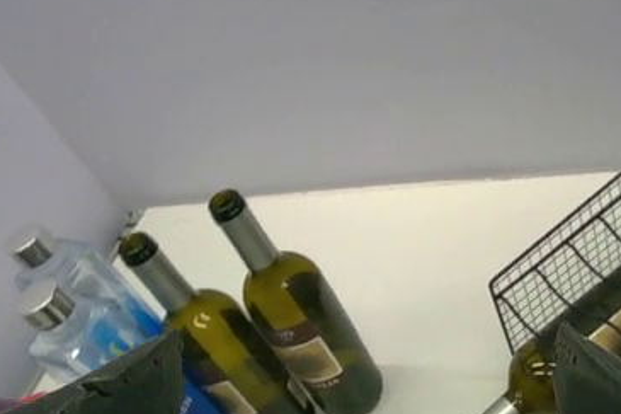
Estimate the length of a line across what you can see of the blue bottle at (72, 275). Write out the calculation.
Actual size ≈ 12.4 cm
Opposite edges: (5, 247), (148, 306)
Apparent size = √((148 − 5)² + (306 − 247)²) = 155 px
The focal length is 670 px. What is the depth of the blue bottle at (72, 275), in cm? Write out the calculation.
Depth = focal length × actual size / apparent size = 670 × 12.4 / 155 = 53.6 cm
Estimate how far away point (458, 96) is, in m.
0.796
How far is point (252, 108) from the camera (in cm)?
88.5
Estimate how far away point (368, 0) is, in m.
0.726
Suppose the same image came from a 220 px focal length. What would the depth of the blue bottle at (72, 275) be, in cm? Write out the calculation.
Depth = focal length × actual size / apparent size = 220 × 12.4 / 155 = 17.6 cm
